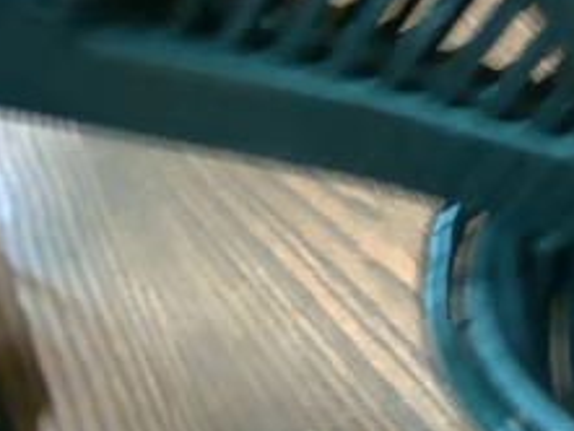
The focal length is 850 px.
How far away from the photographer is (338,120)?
80mm

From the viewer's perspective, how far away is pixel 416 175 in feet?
0.269

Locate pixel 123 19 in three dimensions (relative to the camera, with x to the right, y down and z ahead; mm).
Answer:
(-14, -17, 80)

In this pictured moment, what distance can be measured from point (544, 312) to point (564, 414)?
0.012m

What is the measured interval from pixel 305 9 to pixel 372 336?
0.324m

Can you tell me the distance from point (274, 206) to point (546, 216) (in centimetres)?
37.6

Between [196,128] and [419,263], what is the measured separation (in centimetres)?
33.6

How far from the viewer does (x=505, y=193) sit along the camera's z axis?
0.265 feet

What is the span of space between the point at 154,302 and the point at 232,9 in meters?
0.372

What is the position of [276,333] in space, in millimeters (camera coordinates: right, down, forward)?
(-3, 57, 411)

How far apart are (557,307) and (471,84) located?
0.027 metres

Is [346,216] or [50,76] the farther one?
[346,216]

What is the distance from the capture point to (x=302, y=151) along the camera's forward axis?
0.271ft

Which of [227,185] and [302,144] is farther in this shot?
[227,185]

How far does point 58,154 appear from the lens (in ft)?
1.729

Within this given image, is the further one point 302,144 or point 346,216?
point 346,216

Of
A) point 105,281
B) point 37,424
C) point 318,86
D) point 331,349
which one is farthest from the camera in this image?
point 105,281

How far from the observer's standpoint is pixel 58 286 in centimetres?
46.8

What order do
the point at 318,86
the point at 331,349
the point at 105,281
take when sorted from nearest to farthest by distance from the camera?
the point at 318,86
the point at 331,349
the point at 105,281

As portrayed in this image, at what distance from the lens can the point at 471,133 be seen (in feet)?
0.258

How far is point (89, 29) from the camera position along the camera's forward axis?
3.10 inches

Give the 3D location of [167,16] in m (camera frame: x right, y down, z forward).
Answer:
(-0.010, -0.018, 0.082)

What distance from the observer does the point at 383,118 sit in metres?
0.080
